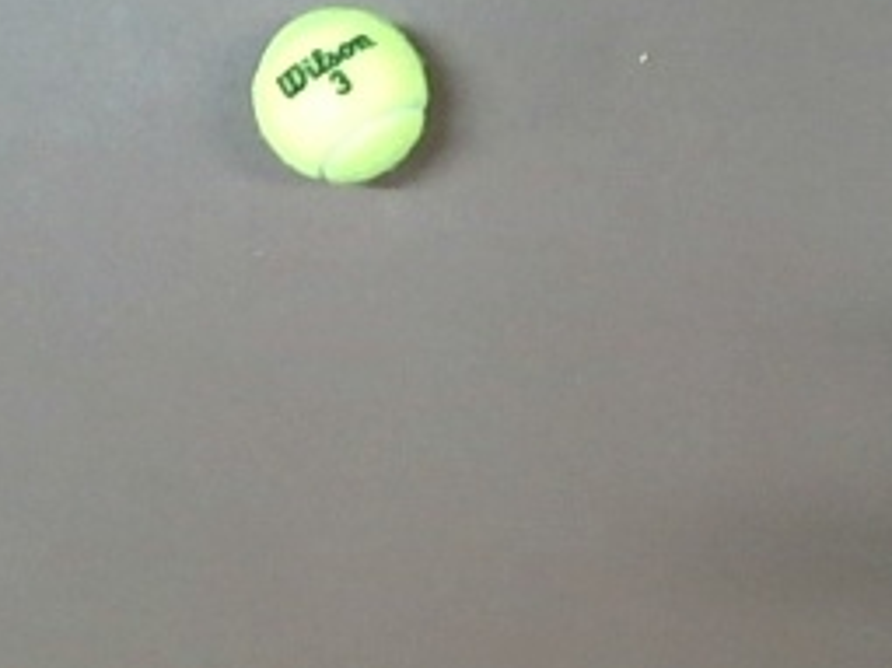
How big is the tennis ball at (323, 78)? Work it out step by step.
Actual size ~ 6.7 cm
Edges: (279, 34), (403, 158)
Size in pixels = sqrt((403 - 279)**2 + (158 - 34)**2) = 175 px
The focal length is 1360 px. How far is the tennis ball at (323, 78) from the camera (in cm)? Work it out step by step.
Depth = focal length * actual size / size in pixels = 1360 * 6.7 / 175 = 52.1 cm
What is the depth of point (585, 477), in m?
0.594
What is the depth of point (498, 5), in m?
0.560
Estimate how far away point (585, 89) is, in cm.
56.4
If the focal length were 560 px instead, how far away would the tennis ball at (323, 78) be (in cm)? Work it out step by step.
Depth = focal length * actual size / size in pixels = 560 * 6.7 / 175 = 21.4 cm
